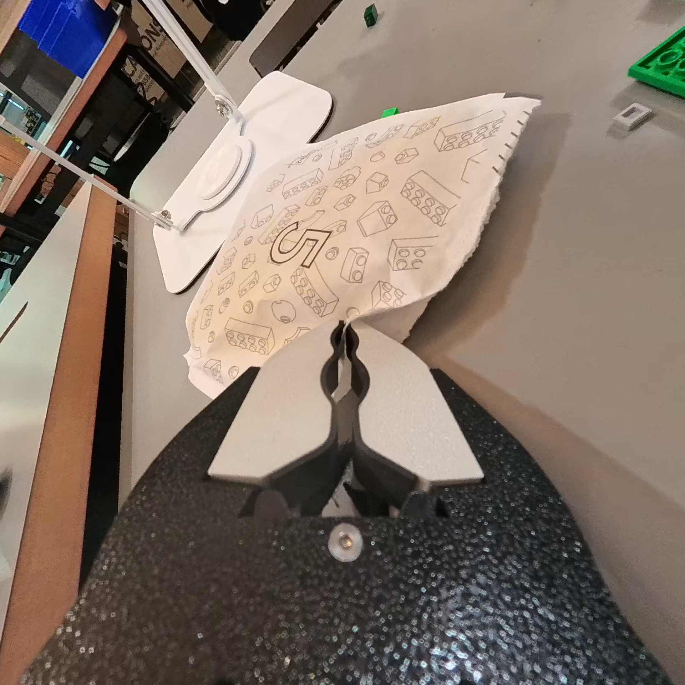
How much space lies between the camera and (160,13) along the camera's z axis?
0.230 m

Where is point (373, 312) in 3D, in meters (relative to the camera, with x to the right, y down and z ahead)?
(0.013, -0.013, 0.124)

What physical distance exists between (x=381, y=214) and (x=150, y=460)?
236 mm

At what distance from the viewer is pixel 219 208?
0.906 ft

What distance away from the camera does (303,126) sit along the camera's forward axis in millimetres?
241

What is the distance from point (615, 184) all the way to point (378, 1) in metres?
0.276

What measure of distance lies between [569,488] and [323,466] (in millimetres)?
83

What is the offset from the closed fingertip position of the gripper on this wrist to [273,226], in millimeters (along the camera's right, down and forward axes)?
(-42, -60, 29)

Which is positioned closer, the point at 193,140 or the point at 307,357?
the point at 307,357

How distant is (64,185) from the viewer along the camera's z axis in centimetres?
134.2

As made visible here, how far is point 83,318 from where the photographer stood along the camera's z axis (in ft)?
0.949

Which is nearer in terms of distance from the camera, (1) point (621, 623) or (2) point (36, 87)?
(1) point (621, 623)

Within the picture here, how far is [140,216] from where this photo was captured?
1.324ft

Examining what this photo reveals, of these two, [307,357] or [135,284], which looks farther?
[135,284]

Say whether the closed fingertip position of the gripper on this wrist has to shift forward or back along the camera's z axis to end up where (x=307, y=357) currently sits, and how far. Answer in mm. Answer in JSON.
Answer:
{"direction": "back", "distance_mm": 43}

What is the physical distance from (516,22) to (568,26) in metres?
0.032

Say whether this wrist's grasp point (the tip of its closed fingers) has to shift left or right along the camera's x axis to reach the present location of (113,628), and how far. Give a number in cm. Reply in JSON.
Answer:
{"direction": "left", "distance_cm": 3.3}

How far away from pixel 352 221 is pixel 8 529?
29.8cm

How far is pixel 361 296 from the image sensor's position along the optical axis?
13.2 centimetres

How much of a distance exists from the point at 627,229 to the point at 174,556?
165mm

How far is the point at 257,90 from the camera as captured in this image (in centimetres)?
31.4

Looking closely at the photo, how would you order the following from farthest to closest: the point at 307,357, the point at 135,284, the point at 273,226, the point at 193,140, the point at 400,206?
the point at 193,140, the point at 135,284, the point at 273,226, the point at 400,206, the point at 307,357

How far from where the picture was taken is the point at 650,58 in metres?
0.114

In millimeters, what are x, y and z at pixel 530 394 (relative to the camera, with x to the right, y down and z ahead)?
(70, 19, 106)

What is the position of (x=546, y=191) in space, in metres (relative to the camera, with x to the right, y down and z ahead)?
(0.089, -0.066, 0.125)

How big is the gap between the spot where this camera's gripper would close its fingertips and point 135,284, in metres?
0.319

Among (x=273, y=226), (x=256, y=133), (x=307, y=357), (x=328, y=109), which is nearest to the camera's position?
(x=307, y=357)
